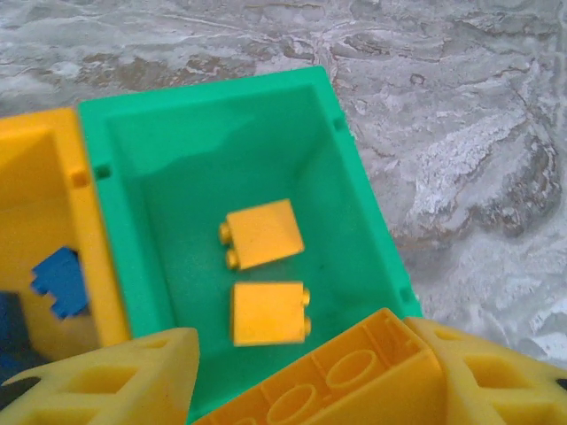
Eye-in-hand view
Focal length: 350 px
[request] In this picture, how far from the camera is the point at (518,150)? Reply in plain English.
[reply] Close to 29.8cm.
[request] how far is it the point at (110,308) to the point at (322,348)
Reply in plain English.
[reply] They're about 9.4cm apart.
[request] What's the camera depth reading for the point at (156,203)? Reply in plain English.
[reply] 22.0cm, roughly.
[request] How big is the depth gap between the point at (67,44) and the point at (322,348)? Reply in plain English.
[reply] Looks like 15.9cm.
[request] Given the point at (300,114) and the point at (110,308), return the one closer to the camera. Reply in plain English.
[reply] The closer one is the point at (110,308).
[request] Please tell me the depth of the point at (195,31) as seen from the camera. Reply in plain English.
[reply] 26.1cm, roughly.
